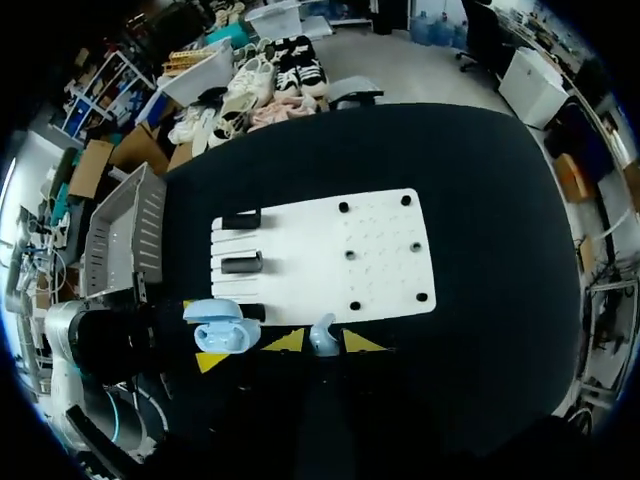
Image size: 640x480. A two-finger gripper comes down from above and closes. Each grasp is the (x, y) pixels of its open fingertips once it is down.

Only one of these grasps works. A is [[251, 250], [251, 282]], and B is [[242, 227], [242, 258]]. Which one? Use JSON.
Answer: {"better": "A", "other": "finger_hits_object"}

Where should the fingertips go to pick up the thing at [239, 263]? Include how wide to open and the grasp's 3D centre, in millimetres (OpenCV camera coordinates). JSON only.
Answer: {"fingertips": [[247, 250], [249, 282]], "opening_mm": 43, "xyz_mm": [-100, 20, 264]}

